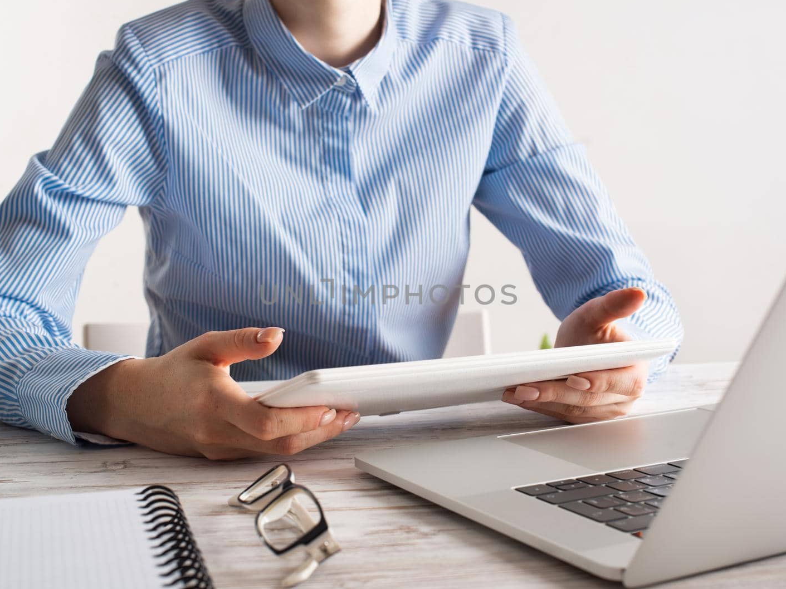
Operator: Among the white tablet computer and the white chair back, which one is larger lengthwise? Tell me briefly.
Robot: Larger one: the white chair back.
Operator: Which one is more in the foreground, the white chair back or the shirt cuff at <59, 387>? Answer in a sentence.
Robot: Pretty sure it's the shirt cuff.
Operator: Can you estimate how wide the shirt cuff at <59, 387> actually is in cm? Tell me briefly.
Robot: 7.5 cm or so.
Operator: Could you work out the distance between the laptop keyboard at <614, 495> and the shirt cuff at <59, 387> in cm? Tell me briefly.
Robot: 38.8 cm or so.
